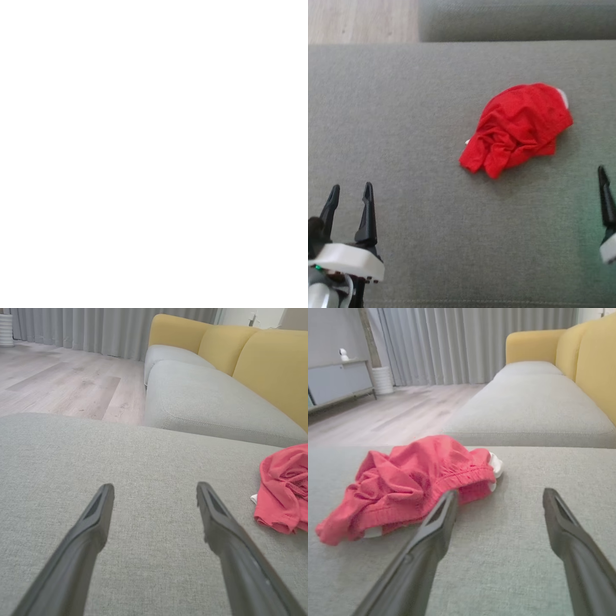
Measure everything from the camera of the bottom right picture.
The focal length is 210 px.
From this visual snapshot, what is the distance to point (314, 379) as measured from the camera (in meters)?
2.30

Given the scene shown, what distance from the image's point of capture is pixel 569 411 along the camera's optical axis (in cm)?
62.8

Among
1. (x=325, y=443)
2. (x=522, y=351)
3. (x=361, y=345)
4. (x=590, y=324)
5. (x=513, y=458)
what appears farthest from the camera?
(x=361, y=345)

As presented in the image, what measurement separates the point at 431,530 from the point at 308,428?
8.621 ft

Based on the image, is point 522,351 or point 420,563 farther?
point 522,351

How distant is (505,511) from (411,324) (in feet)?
13.66

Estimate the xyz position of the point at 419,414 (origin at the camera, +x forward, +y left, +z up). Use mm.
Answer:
(2239, 408, 465)

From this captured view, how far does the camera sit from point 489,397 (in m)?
0.86

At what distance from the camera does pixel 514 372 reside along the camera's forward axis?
5.328ft

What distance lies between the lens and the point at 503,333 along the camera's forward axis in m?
3.32

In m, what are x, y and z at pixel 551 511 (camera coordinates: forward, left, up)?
(0.087, -0.039, -0.022)

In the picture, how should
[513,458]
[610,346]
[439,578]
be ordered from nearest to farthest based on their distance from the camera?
[439,578] < [513,458] < [610,346]

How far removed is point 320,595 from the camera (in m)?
0.19

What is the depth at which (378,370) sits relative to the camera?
10.736 ft

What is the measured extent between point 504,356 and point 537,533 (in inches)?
147.98

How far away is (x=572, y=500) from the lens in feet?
0.77

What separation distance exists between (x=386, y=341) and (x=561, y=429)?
4.11 m

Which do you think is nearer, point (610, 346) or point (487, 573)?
point (487, 573)

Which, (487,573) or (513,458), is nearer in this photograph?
(487,573)

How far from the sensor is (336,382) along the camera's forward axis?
8.353 feet

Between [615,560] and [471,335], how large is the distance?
389.3cm

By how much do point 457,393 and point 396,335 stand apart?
66.07 inches

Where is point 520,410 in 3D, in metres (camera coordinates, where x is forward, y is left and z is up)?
(0.678, -0.189, 0.168)
